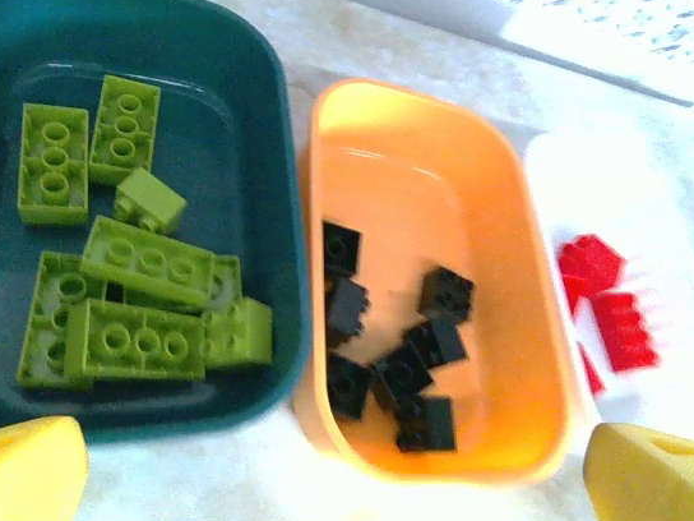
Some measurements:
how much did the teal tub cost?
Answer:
Can't tell its price from a photo.
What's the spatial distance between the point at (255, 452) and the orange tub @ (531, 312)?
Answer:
About 0.192 m.
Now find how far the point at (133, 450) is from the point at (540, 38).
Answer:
About 0.560 m.
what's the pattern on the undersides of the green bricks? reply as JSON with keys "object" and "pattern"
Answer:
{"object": "green bricks", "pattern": "round hollow tubes in a row"}
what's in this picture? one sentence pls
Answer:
Toy building bricks sorted by colour on a pale surface, with green ones in a dark teal tub, black ones in an orange tub and red ones on the right, and yellow gripper tips at the bottom corners.
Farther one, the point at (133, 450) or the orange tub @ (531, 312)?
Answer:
The orange tub @ (531, 312).
